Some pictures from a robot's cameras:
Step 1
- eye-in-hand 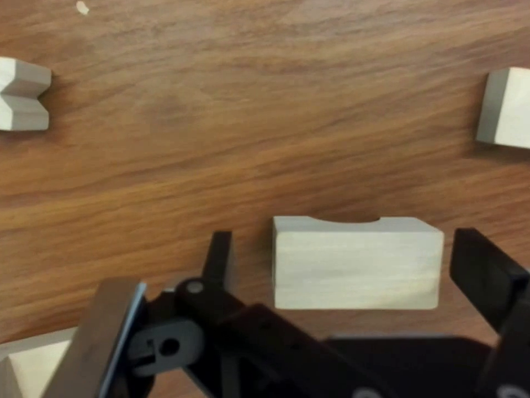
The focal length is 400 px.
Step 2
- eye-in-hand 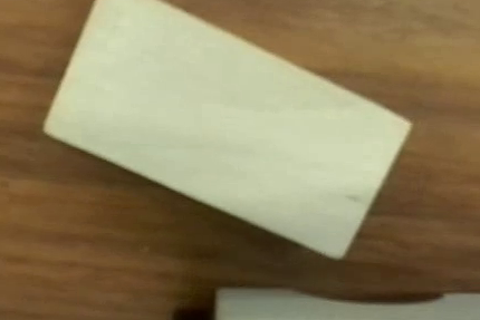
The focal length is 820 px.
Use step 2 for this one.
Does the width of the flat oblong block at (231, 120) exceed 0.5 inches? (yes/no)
Yes.

